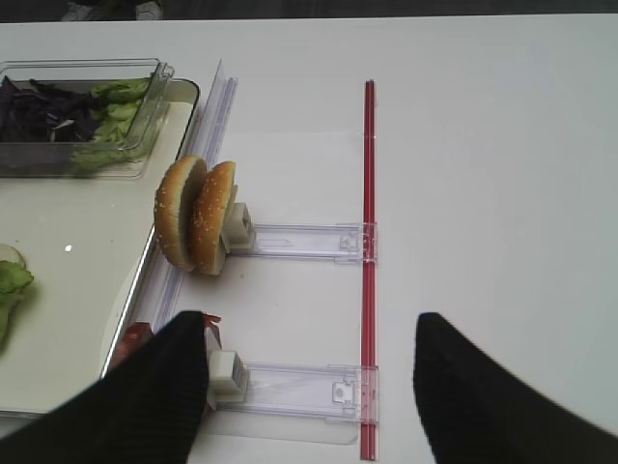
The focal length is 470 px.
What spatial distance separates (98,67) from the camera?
53.0 centimetres

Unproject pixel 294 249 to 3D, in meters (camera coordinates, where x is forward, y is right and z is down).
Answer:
(0.412, -0.015, 0.028)

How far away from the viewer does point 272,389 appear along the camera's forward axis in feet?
1.114

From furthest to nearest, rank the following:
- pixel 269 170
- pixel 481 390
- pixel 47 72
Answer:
pixel 47 72 → pixel 269 170 → pixel 481 390

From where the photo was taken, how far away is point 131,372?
87 mm

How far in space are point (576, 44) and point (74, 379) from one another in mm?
636

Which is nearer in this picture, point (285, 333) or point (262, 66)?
point (285, 333)

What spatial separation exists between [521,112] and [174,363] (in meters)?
0.502

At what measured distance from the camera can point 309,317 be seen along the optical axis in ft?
1.223

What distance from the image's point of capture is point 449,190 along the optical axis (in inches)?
17.51

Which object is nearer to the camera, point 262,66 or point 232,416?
point 232,416

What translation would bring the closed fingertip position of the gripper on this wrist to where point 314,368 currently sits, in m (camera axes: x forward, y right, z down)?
(0.228, 0.002, 0.078)

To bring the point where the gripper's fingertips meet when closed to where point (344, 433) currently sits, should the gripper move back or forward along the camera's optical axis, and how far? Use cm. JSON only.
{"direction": "forward", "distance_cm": 20.0}

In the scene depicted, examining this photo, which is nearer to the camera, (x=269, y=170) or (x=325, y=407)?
(x=325, y=407)

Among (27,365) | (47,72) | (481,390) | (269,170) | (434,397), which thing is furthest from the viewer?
(47,72)

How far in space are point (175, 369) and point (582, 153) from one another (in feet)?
1.576

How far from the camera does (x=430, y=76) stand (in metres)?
0.552

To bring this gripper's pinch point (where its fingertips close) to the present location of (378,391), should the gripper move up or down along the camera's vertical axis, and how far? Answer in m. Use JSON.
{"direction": "down", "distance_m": 0.090}

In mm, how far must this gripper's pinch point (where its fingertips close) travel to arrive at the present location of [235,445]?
238

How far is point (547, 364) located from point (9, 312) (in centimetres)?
41.5

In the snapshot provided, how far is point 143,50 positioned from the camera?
0.617 m

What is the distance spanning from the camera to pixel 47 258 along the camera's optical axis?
16.59 inches

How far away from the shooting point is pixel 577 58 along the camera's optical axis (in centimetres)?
55.8

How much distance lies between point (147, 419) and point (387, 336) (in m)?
0.296

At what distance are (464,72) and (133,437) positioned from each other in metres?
0.561

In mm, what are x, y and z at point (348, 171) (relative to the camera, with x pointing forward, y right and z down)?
(467, 36, -45)

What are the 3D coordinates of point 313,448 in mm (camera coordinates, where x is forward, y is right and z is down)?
(315, 1, 153)
